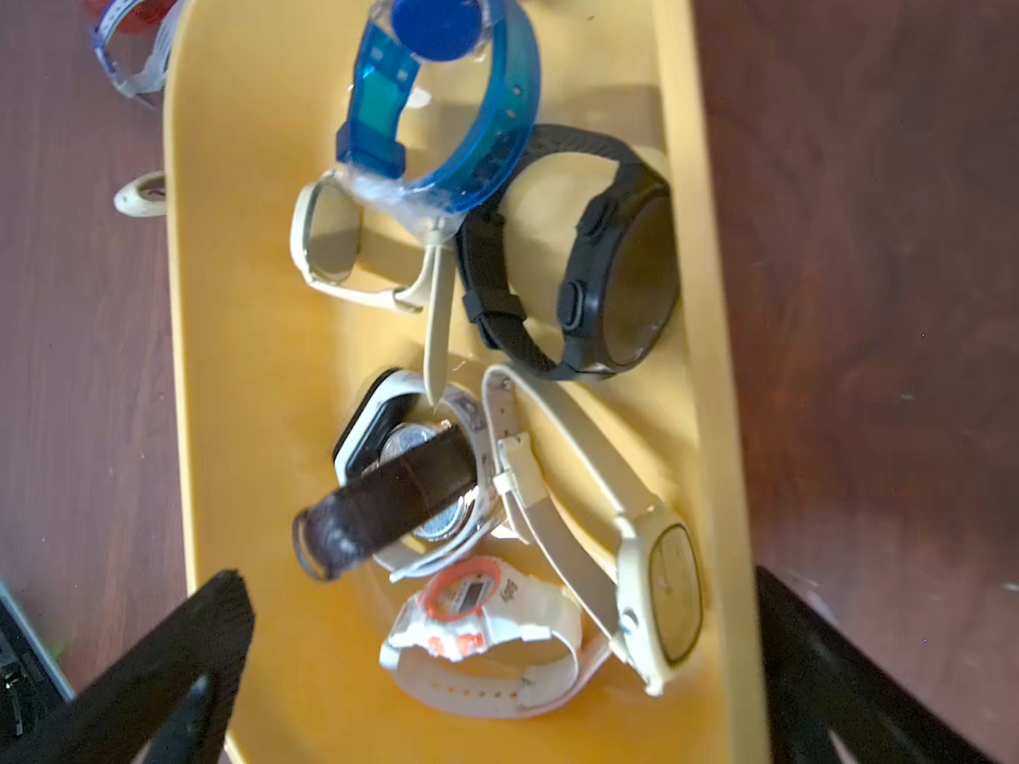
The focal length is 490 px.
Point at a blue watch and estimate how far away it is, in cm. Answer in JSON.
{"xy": [446, 6], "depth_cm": 14.3}
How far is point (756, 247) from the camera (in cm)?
13.1
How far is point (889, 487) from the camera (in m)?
0.117
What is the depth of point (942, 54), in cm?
11.1
